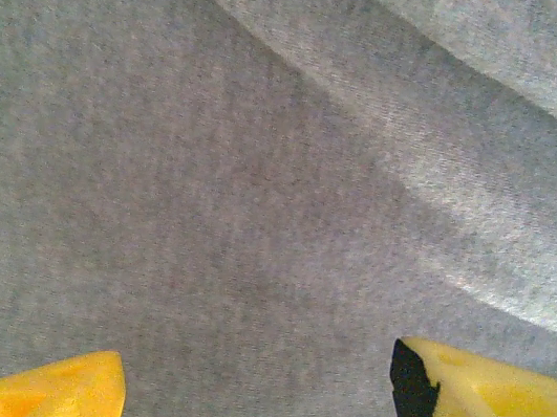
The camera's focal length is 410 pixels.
From this vantage point, how far off is point (x=278, y=200)? 14.3 cm
Which of point (x=292, y=215) and point (x=41, y=179) is the camera farther from? point (x=292, y=215)
Q: distance between point (x=278, y=200) and point (x=257, y=166)? 1.4 cm
Let me check the distance from point (x=41, y=179) to point (x=172, y=326). 6.6 cm
Based on this photo, what's the distance between point (x=133, y=294) and point (x=437, y=137)? 12.0 cm
